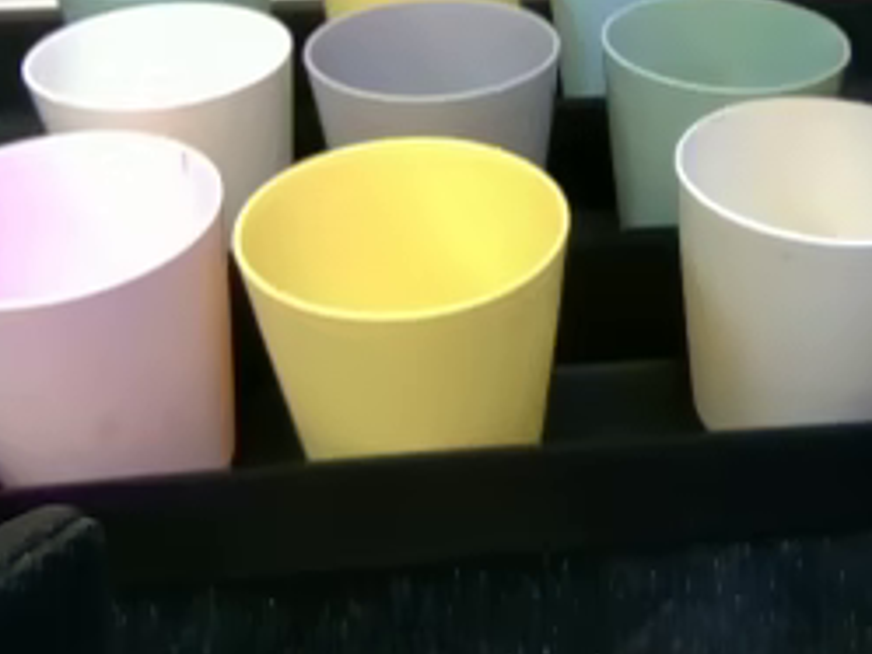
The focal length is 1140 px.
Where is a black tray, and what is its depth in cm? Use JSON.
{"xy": [632, 480], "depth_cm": 28.0}
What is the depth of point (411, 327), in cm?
24.1
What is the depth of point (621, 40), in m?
0.385
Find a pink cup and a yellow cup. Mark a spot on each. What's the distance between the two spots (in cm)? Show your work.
Pink cup: at (47, 250), depth ≈ 29.3 cm
Yellow cup: at (397, 243), depth ≈ 30.3 cm
Gap across the image ≈ 8.9 cm
Depth gap = 30.3 - 29.3 = 1.0 cm
Total distance = sqrt(gap across the image^2 + depth gap^2) = sqrt(8.9^2 + 1.0^2) = 9.0 cm
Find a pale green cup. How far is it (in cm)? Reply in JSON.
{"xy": [709, 50], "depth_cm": 39.8}
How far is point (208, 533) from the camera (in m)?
0.272
